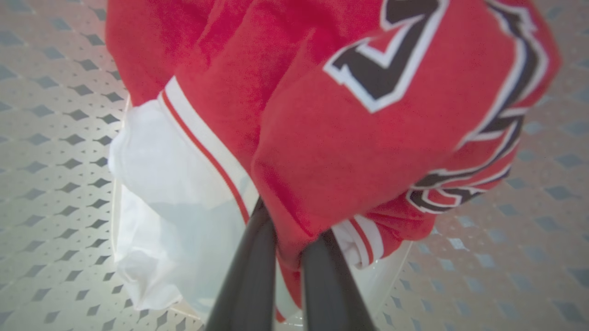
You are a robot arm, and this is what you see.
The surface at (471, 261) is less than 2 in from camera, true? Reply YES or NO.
NO.
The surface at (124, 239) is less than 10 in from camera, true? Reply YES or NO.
YES.
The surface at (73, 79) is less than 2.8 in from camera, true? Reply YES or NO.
NO.
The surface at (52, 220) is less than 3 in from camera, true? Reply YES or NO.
NO.
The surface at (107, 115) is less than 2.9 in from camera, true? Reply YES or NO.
NO.
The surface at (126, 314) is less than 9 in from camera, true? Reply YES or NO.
YES.
